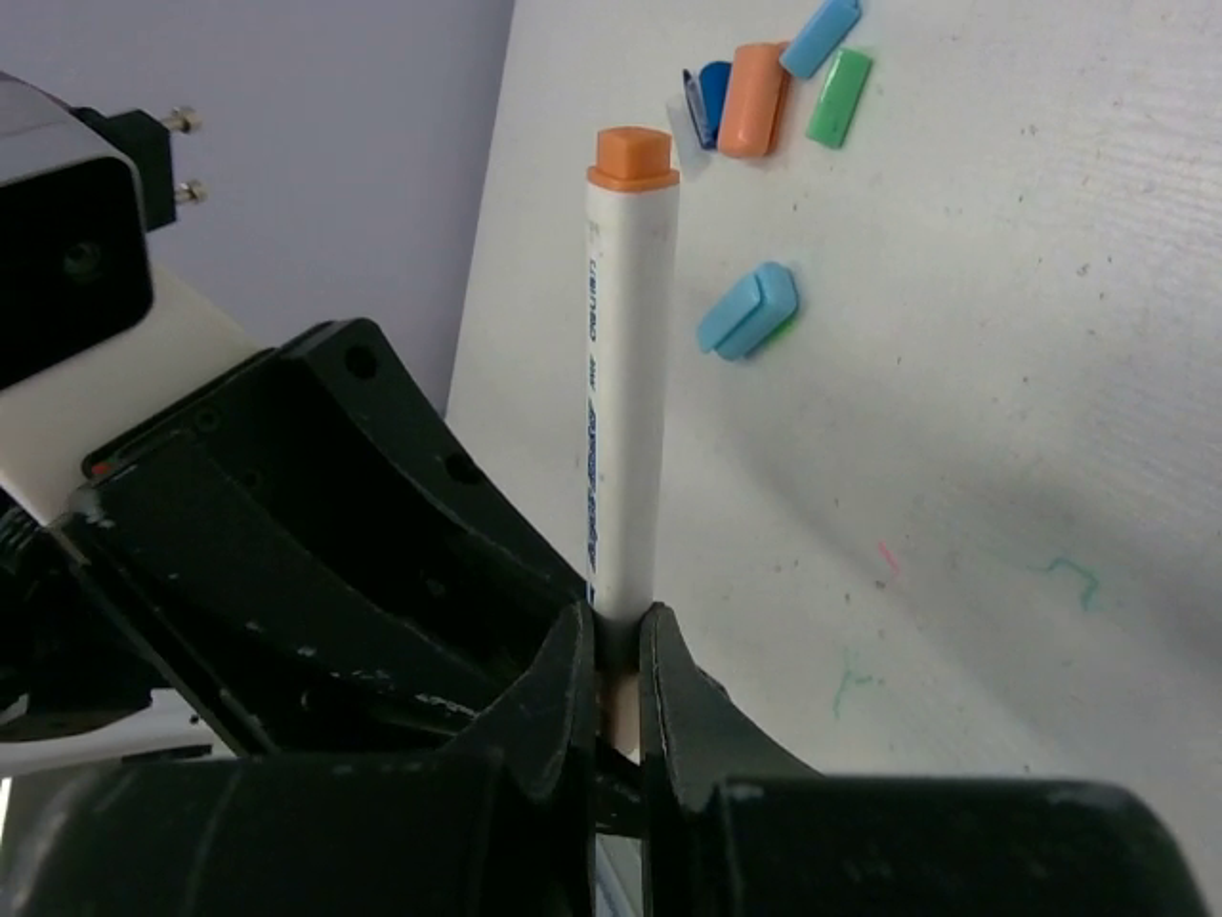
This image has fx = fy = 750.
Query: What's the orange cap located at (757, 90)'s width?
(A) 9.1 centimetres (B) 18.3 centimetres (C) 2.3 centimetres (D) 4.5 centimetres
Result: C
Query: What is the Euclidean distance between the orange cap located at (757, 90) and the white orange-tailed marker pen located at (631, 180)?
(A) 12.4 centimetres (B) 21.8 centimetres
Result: B
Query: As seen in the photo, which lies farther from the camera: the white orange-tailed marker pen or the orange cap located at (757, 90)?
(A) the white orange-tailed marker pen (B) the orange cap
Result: B
